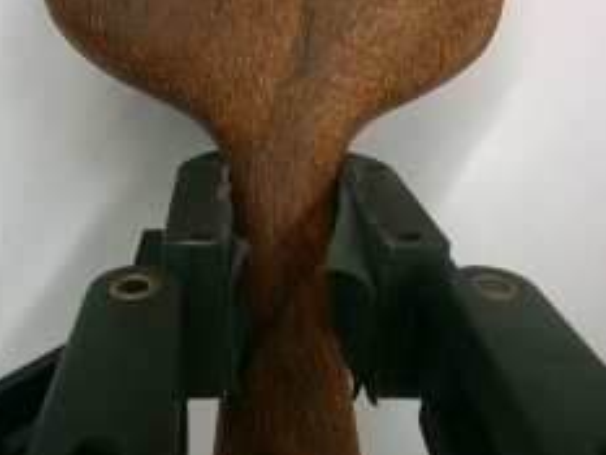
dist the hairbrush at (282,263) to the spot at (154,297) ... 28 millimeters
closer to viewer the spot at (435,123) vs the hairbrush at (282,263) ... The hairbrush at (282,263)
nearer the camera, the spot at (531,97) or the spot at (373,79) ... The spot at (373,79)
